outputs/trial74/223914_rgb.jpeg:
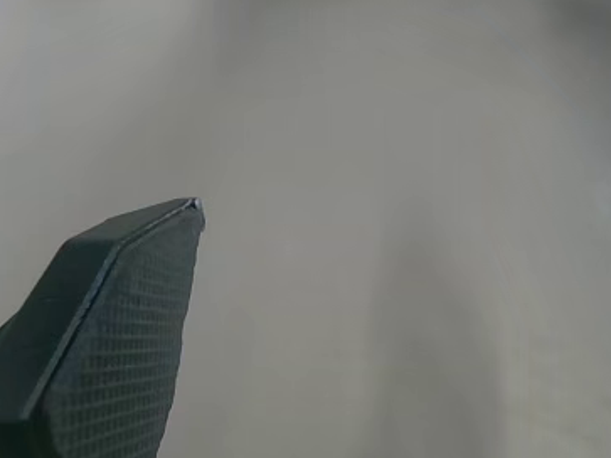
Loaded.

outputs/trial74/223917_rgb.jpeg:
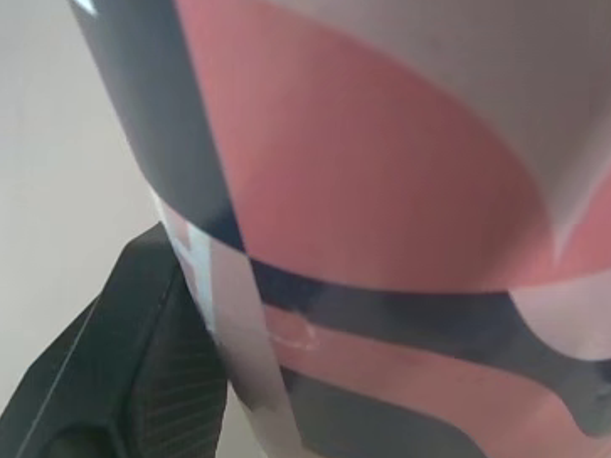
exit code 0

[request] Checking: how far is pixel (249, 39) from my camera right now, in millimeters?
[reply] I'd estimate 46 mm.
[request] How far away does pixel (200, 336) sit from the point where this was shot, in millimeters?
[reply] It's about 75 mm away.
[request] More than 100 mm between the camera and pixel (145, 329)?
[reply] No
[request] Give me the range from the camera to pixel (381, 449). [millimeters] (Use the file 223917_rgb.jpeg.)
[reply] Its depth is about 65 mm.
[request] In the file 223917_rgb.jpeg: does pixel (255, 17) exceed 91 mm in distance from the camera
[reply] No
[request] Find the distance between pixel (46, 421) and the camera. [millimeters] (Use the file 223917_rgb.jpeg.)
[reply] About 60 mm.
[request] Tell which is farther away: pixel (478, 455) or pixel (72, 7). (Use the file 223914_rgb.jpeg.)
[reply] My answer is pixel (72, 7).
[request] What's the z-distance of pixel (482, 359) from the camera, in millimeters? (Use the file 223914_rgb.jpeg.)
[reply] Estimated at 151 mm.
